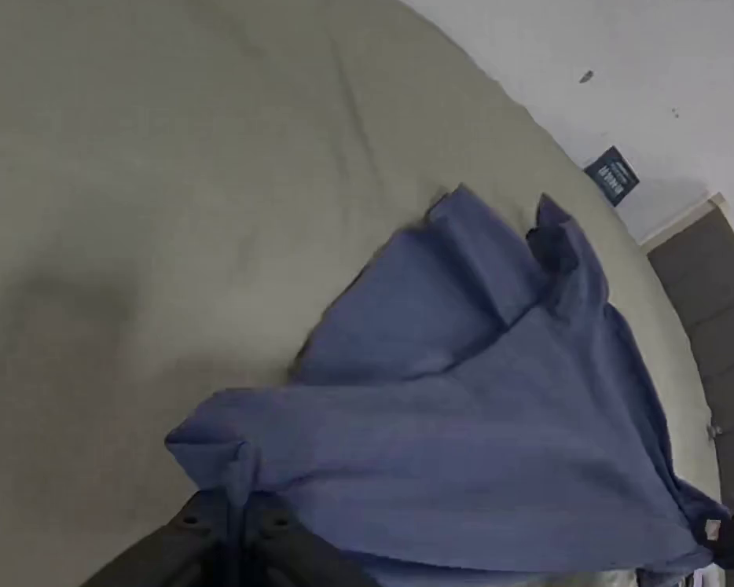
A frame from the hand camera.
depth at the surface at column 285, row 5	39.4 cm
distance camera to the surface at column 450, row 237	32.1 cm
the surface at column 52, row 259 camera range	13.7 cm
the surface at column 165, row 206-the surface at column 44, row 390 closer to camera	the surface at column 44, row 390
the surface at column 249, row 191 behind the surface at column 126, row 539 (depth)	10.7 cm
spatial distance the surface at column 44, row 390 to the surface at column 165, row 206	10.0 cm
